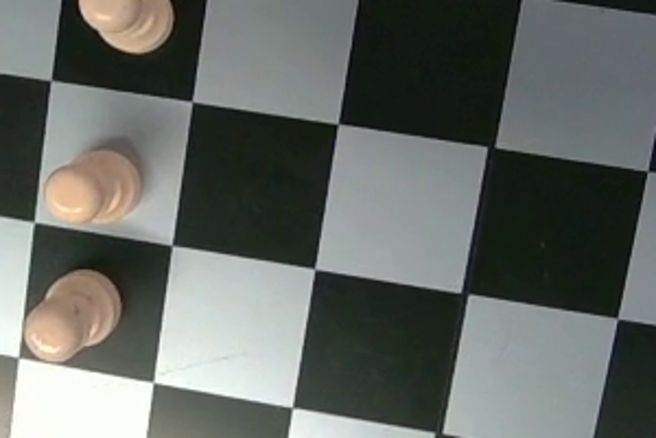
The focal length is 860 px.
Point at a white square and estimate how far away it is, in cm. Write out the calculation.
Location: (403, 191)
Edges: (329, 197), (474, 220)
Span in pixels = sqrt((474 - 329)**2 + (220 - 197)**2) = 147 px
Physical span ~ 3.1 cm
Depth = focal length * physical span / span in pixels = 860 * 3.1 / 147 = 18.1 cm
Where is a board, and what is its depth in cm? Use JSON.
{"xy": [539, 49], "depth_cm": 17.6}
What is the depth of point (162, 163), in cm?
18.7
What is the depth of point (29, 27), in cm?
18.6
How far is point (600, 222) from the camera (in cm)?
17.9
